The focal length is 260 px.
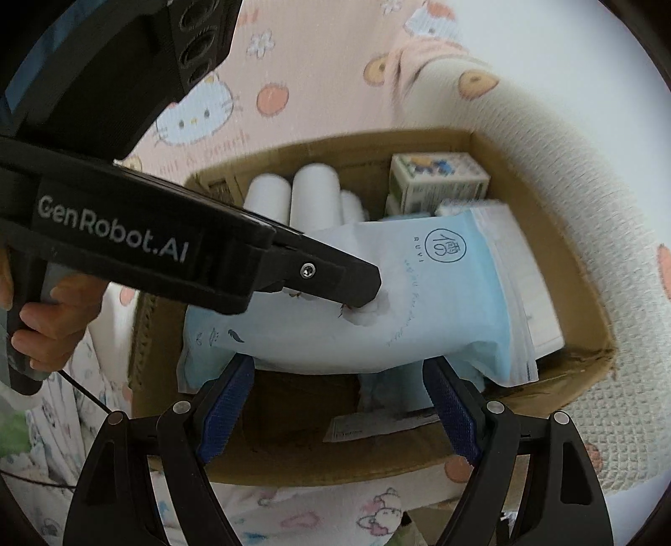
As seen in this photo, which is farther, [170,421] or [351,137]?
[351,137]

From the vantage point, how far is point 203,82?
34.7 centimetres

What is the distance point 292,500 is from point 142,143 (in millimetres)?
644

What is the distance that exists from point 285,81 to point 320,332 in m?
0.528

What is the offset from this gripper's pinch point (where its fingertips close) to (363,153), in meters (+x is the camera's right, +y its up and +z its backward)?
(0.027, 0.163, -0.098)

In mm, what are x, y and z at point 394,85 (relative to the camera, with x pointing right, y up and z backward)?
(102, 343, -339)

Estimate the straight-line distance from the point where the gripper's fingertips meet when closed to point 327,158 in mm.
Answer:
187

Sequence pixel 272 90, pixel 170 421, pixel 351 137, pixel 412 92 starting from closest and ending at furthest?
pixel 170 421
pixel 351 137
pixel 412 92
pixel 272 90

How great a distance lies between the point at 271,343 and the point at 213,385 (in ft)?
0.097

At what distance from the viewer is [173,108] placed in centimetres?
35.5

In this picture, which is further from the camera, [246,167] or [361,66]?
[361,66]

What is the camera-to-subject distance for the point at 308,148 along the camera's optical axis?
0.722 ft

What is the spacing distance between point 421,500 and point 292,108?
24.67 inches

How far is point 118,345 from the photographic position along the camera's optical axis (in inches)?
11.54

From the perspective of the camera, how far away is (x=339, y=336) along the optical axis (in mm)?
97

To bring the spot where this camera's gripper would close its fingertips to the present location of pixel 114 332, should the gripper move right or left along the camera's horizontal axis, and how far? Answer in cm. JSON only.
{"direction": "left", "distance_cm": 36.7}

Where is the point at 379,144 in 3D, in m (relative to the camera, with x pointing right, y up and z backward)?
(0.043, 0.134, -0.220)

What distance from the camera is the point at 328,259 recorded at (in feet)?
0.264

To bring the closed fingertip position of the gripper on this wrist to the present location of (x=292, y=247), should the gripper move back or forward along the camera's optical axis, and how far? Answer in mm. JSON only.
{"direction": "back", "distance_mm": 58}

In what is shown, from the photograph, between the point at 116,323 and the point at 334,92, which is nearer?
the point at 116,323

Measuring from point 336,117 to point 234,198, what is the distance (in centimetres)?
34.5

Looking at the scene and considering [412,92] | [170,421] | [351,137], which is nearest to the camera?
[170,421]

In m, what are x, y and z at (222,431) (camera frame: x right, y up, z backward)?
(-0.041, -0.054, -0.077)

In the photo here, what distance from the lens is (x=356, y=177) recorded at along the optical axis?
0.801 ft

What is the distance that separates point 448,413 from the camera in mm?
82

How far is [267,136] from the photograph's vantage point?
0.448 m

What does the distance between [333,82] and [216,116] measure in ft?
0.815
